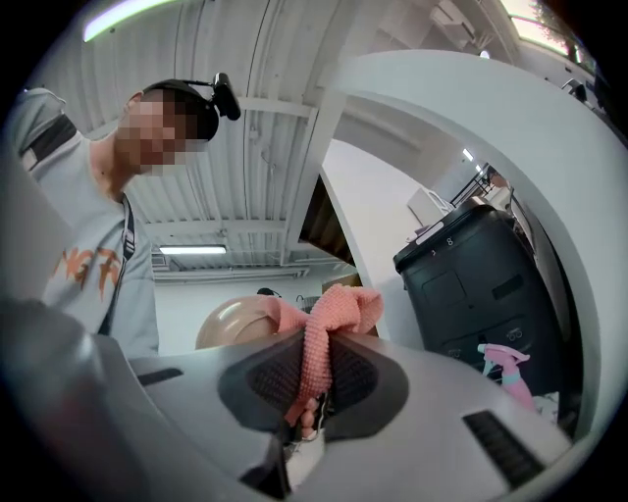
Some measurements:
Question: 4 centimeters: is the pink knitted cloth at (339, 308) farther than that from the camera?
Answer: Yes.

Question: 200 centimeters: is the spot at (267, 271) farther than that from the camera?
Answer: Yes.

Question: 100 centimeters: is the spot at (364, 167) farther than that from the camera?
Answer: Yes.

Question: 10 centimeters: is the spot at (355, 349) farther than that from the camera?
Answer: No.

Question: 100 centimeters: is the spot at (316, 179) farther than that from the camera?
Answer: Yes.

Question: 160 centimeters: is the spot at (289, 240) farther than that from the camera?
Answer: Yes.

